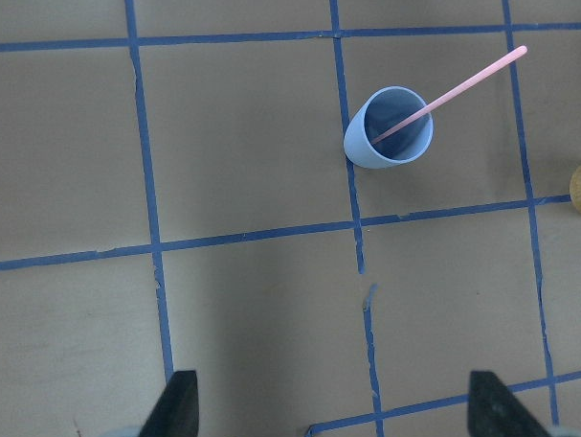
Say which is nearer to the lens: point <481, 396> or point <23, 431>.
point <481, 396>

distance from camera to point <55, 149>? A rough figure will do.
50 centimeters

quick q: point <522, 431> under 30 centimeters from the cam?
yes

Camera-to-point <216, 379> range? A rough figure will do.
52 centimeters

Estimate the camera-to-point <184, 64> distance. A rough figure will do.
53 centimeters

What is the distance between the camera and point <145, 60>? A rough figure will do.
52 centimeters

